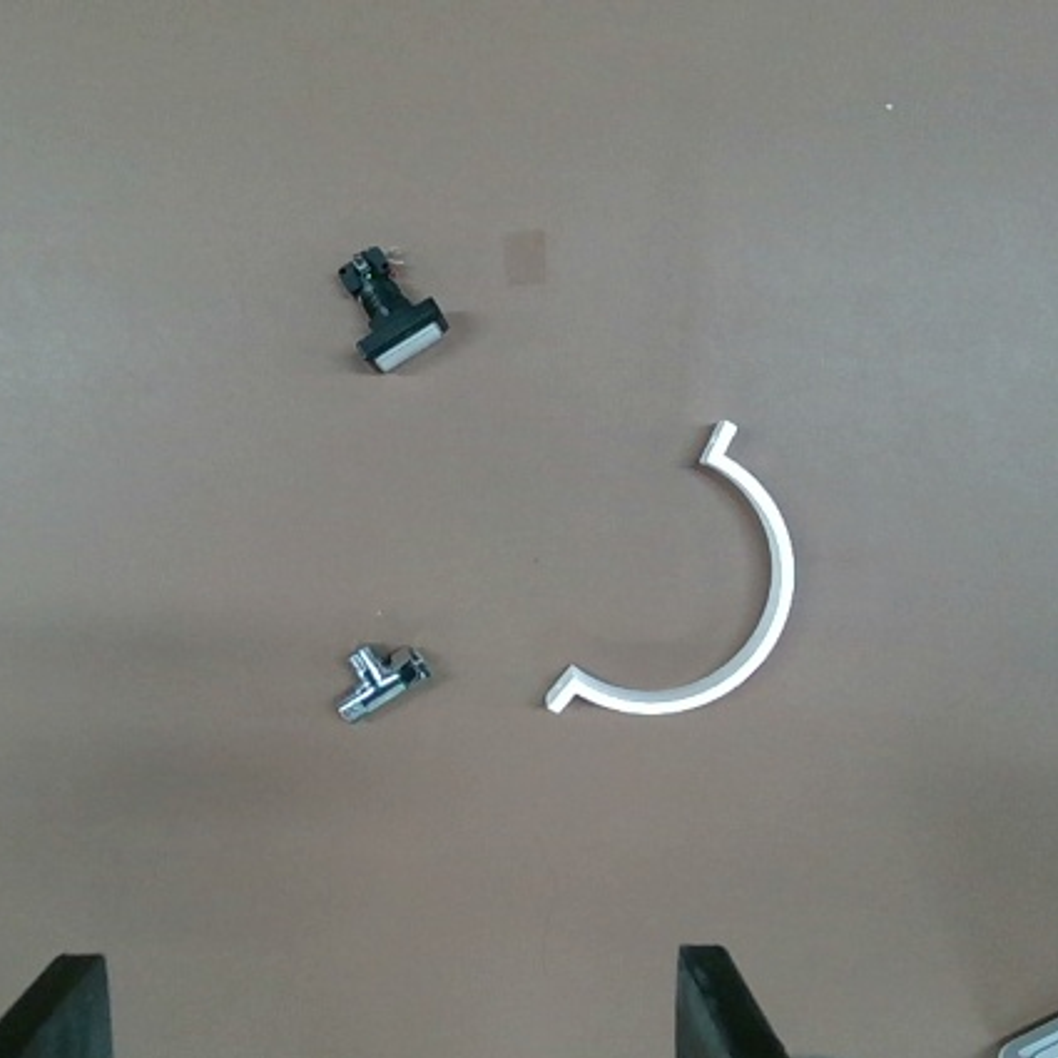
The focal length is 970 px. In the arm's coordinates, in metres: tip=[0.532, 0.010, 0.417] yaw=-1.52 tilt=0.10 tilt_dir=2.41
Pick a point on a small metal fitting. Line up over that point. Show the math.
Small metal fitting: pixel (382, 683)
Spot straight below the gripper: (490, 601)
Offset right in the image ≈ -0.064 m
Offset up in the image ≈ -0.046 m
Image right, in the arm's axes = (cos(yaw), sin(yaw)) = (cos(-1.52), sin(-1.52)) = (0.051, -0.999)
Image up, in the arm's axes = (-sin(yaw), cos(yaw)) = (0.999, 0.051)
Move = offset right * image right + offset up * image up = -0.064 * (0.051, -0.999) + (-0.046) * (0.999, 0.051) = (-0.049, 0.062) m
Target = tip + move = (0.532, 0.010) + (-0.049, 0.062) = (0.483, 0.072) m
Distance to move = sqrt((-0.049)^2 + 0.062^2) = 0.079 m
Lined up to begin with (within 0.02 m)? 0.079 >= 0.02, so no
